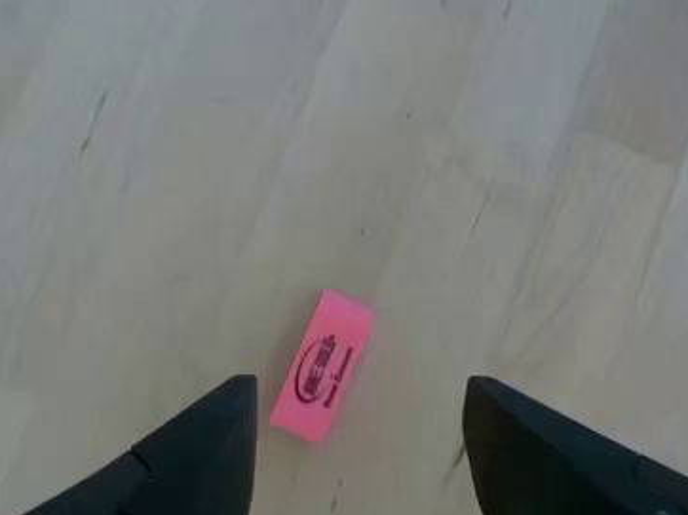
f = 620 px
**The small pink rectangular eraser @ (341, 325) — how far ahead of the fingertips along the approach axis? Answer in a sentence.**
Depth-wise, along the approach, the small pink rectangular eraser @ (341, 325) lies in front of the fingers by 10.2 cm.

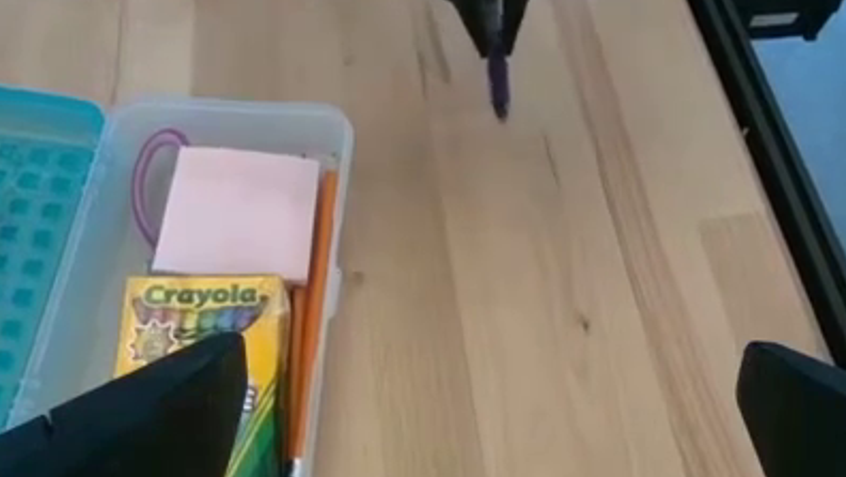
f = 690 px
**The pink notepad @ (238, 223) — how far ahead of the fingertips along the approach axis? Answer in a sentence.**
Depth-wise, along the approach, the pink notepad @ (238, 223) lies in front of the fingers by 23.6 cm.

